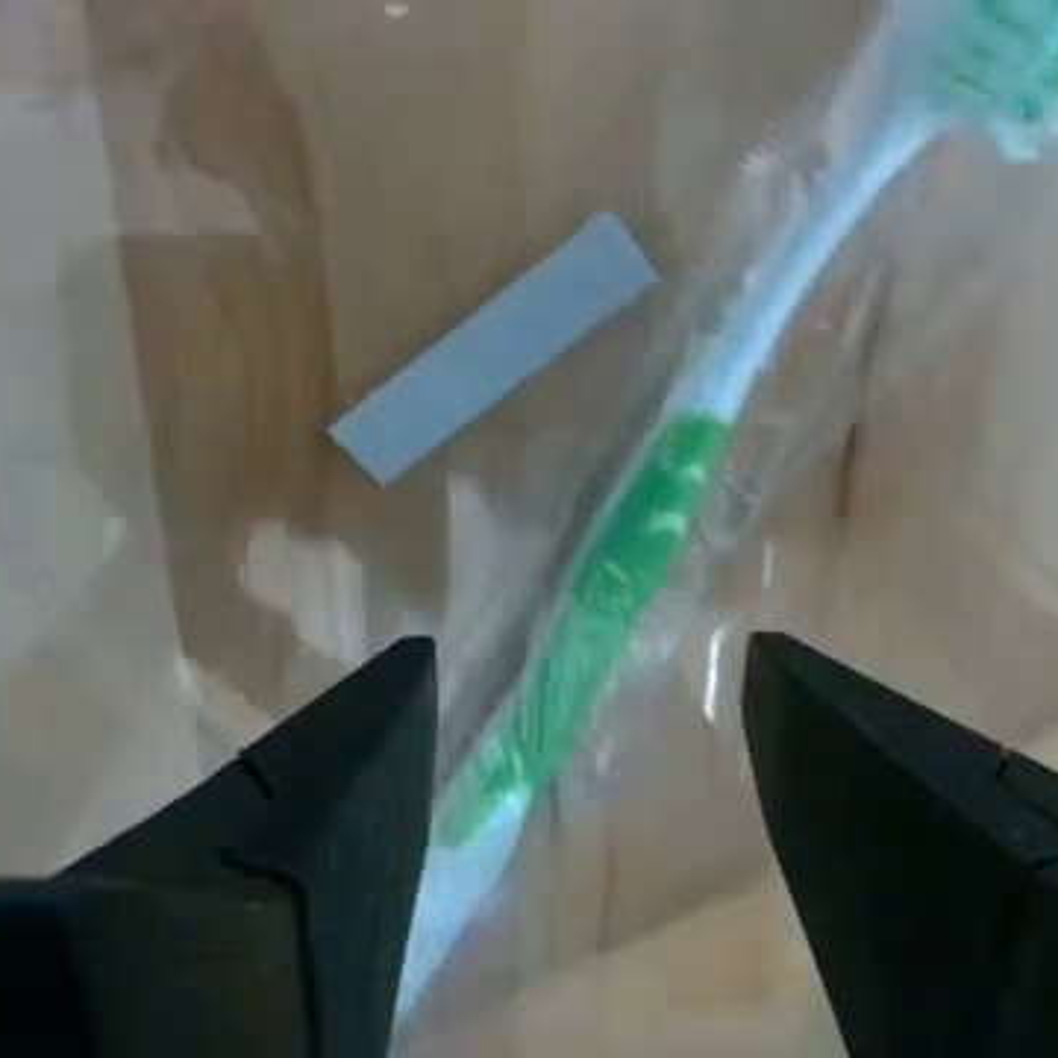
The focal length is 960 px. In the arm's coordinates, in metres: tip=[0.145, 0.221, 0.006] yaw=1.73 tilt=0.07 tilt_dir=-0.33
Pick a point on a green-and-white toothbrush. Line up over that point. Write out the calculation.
Green-and-white toothbrush: at (718, 442)
Going straight down, the gripper lands at: (609, 637)
Offset right in the picture ≈ 0.011 m
Offset up in the picture ≈ 0.026 m
Picture right, in the arm's axes = (cos(yaw), sin(yaw)) = (cos(1.73), sin(1.73)) = (-0.159, 0.987)
Picture up, in the arm's axes = (-sin(yaw), cos(yaw)) = (-0.987, -0.159)
Move = offset right × picture right + offset up × picture up = 0.011 × (-0.159, 0.987) + 0.026 × (-0.987, -0.159) = (-0.027, 0.007) m
New position = tip + move = (0.145, 0.221) + (-0.027, 0.007) = (0.118, 0.228) m
Length of the move = √((-0.027)² + 0.007²) = 0.028 m
Lined up to begin with (within 0.02 m)? 0.028 ≥ 0.02, so no
